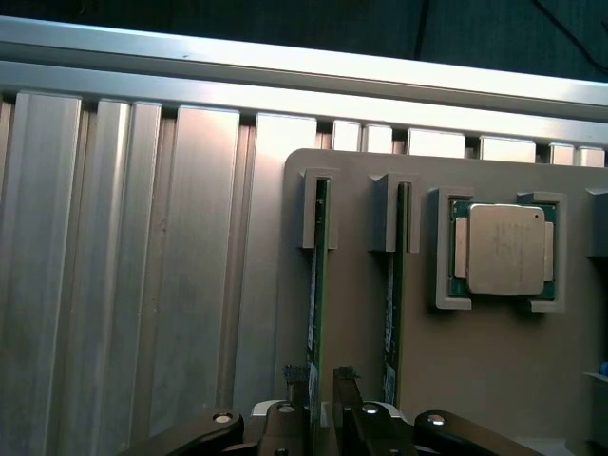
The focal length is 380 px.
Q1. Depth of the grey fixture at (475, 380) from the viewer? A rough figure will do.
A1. approx. 19 cm

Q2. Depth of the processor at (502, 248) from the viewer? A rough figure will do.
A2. approx. 18 cm

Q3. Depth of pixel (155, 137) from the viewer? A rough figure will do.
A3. approx. 19 cm

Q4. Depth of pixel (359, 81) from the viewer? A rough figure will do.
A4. approx. 20 cm

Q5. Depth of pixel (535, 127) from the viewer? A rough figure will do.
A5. approx. 20 cm

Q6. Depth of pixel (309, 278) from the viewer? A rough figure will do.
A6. approx. 19 cm

